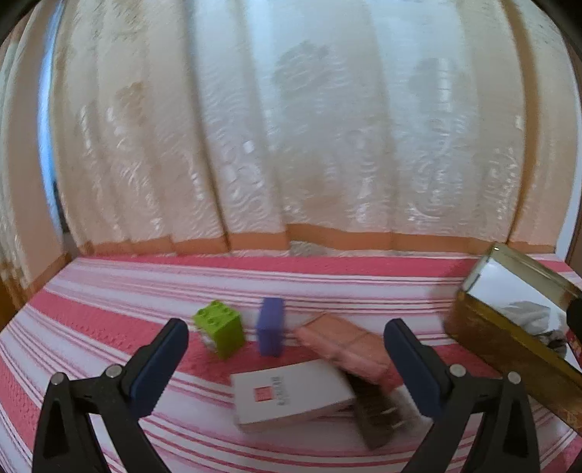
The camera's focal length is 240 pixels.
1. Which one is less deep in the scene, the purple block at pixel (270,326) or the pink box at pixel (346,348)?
The pink box.
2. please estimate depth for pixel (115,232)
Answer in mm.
~348 millimetres.
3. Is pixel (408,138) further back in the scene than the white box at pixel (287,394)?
Yep.
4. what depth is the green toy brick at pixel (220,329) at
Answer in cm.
~17.1 centimetres.
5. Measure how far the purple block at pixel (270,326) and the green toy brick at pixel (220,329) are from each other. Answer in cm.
~4.1 centimetres.
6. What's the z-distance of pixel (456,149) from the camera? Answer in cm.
~25.5 centimetres.
